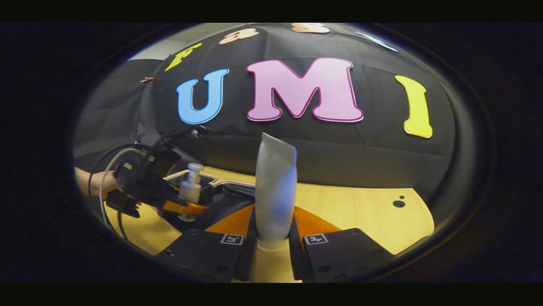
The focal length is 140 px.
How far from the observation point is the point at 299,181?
52.9cm

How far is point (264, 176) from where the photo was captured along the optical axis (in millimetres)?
88

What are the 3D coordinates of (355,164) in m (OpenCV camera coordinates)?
(0.282, 0.029, 0.395)

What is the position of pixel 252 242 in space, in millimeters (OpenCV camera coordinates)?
(-13, 65, 72)

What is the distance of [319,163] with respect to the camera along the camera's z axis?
1.470 ft

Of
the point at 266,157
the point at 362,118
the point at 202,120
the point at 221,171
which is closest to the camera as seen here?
the point at 266,157

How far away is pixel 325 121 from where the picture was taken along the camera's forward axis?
372mm

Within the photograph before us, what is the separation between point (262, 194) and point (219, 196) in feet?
1.36

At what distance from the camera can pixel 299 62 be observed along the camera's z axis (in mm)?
337

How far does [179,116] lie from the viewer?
1.803 feet

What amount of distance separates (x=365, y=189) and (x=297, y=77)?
0.53 metres

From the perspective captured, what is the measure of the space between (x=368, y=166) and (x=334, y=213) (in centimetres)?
21.5

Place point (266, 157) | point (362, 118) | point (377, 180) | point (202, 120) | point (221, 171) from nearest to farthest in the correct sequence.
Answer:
point (266, 157), point (362, 118), point (377, 180), point (202, 120), point (221, 171)

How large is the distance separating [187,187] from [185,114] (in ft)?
1.74

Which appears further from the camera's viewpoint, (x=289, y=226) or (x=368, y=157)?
(x=368, y=157)

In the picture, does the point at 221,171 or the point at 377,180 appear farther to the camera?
the point at 221,171

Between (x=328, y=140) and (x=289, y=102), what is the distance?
182 millimetres

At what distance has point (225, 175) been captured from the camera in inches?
25.86

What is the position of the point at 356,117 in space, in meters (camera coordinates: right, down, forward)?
(0.253, -0.133, 0.329)

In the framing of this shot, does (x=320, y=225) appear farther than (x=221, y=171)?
No

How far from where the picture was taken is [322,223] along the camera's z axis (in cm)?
9.4

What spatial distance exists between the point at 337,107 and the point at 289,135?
0.606ft

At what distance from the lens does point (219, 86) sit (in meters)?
0.45
